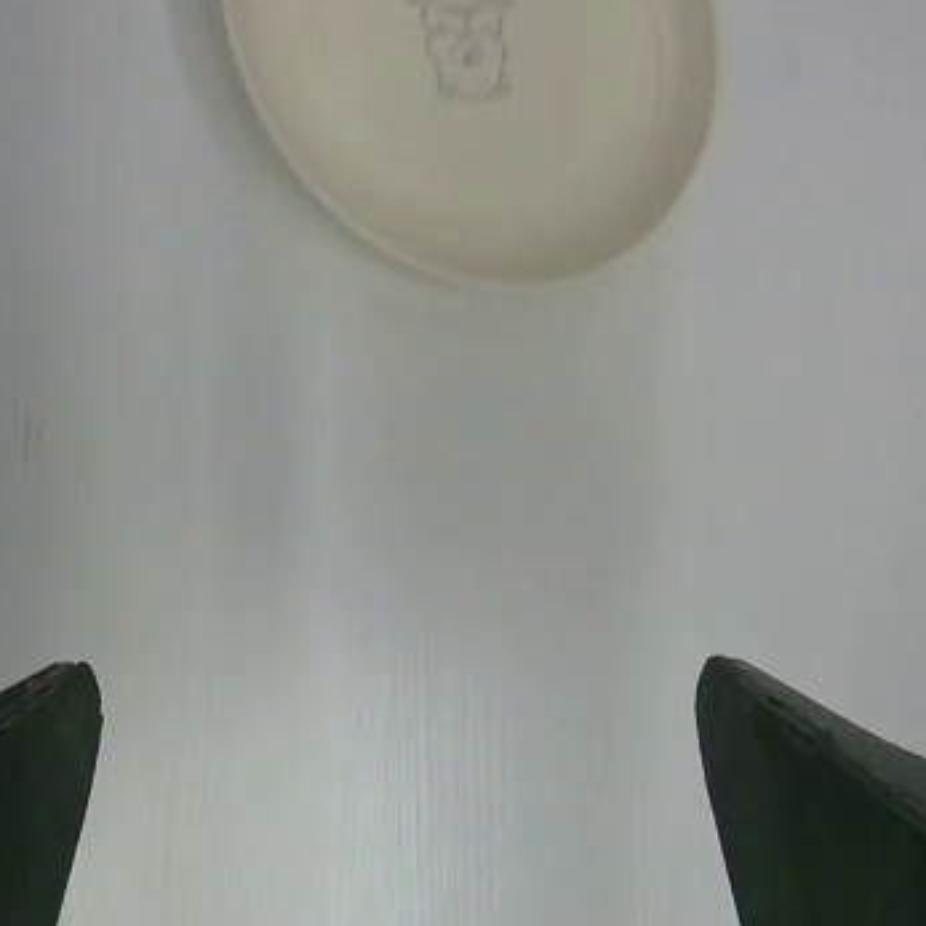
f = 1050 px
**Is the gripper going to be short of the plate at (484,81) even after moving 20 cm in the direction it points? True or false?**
True.

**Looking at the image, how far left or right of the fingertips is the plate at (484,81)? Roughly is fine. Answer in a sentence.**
The lateral move that lines the hand up with the plate at (484,81) is 3 cm right.

